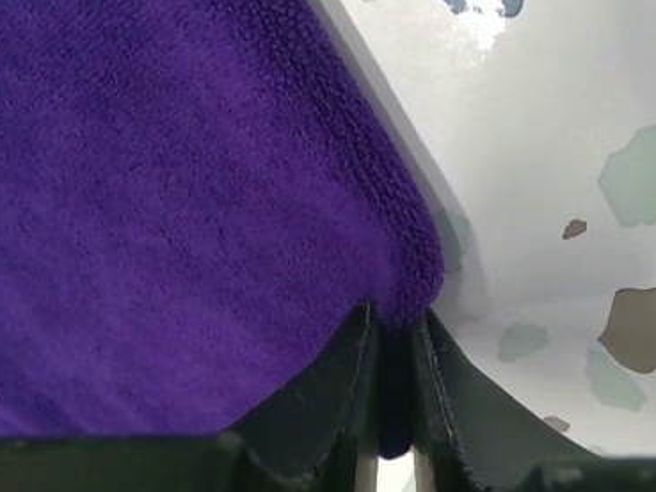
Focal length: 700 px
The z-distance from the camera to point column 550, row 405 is 0.148 m.
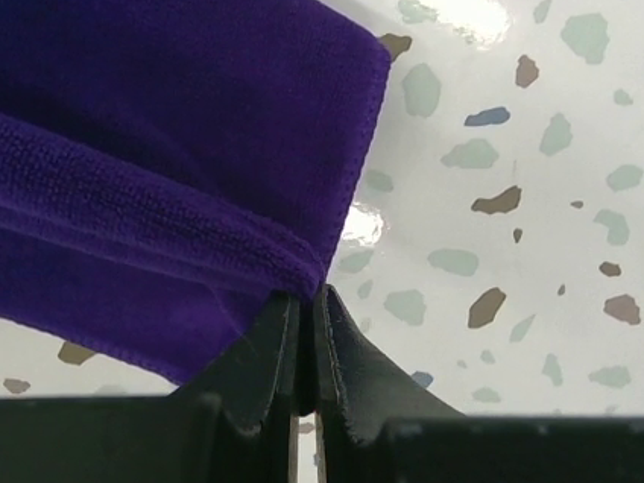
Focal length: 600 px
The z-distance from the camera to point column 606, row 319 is 0.258 m.
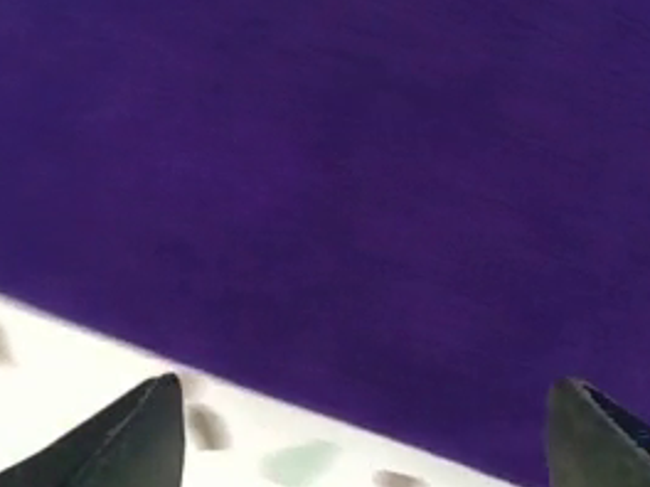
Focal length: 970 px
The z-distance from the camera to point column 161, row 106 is 0.214 m.
